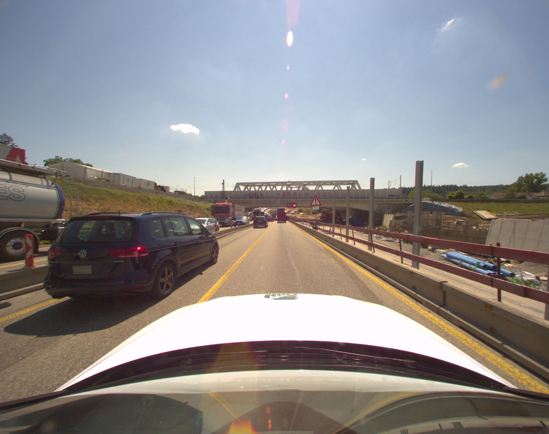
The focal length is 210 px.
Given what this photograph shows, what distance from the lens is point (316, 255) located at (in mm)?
7876

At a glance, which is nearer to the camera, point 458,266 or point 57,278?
point 57,278

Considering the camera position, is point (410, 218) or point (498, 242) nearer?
point (498, 242)

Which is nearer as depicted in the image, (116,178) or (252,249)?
(252,249)

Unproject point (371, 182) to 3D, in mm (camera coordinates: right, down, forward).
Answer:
(6706, -2375, 14771)

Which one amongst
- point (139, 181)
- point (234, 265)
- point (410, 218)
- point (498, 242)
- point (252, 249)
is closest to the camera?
point (498, 242)

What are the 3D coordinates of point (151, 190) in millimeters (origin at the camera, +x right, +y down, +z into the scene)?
(-32068, -6373, 52056)

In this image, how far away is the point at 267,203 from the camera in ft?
236

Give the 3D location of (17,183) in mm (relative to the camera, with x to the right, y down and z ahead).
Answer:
(-9543, -1160, 7528)

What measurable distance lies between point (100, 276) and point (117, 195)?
99.3ft

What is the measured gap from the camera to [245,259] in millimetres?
7296

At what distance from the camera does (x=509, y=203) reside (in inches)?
2107

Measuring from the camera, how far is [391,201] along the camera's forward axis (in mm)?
61147

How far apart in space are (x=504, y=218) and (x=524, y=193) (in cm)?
4733

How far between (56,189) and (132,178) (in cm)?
4590

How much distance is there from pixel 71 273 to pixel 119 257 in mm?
508

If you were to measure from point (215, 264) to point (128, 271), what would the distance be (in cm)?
367

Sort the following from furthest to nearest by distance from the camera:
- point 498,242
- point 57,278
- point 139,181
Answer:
point 139,181 → point 498,242 → point 57,278

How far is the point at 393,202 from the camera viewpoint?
2412 inches

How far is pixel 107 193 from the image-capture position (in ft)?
83.5

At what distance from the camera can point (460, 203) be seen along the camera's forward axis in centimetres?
5571

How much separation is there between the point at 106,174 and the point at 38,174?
4285 centimetres

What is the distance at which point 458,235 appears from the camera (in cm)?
3564
